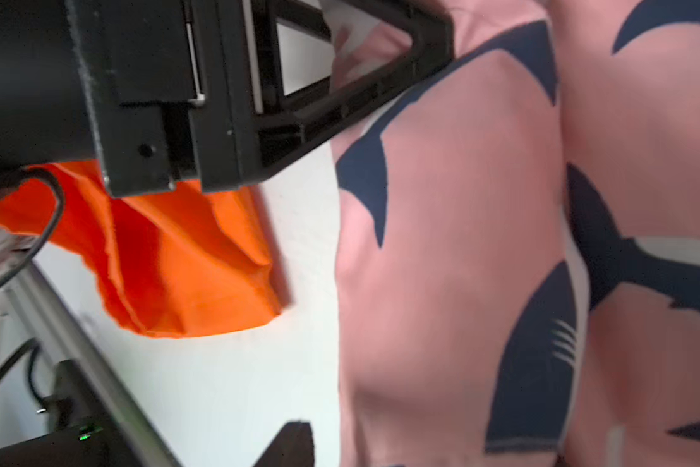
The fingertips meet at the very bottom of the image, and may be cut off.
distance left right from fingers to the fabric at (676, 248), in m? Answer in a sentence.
Relative to the jaws, the side-to-side position of the fabric at (676, 248) is 0.079 m to the right.
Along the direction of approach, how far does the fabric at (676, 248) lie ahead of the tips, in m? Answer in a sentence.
Looking down the gripper's axis, the fingertips are behind the fabric at (676, 248) by 0.045 m.
